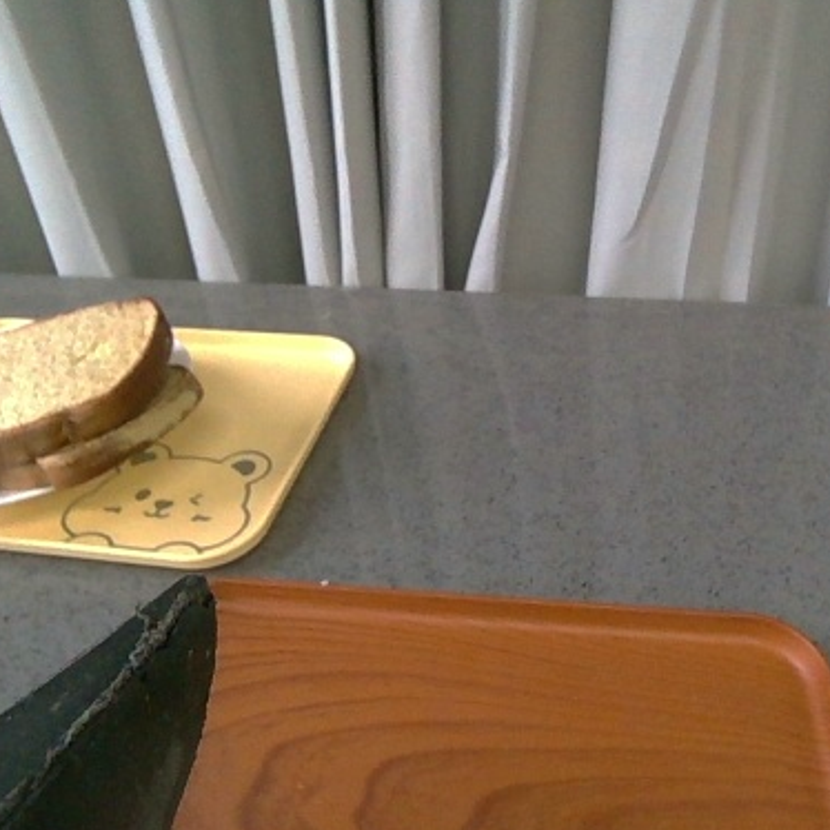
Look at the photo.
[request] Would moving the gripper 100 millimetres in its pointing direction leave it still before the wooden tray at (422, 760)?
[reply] Yes
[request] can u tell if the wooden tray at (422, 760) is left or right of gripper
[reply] Left
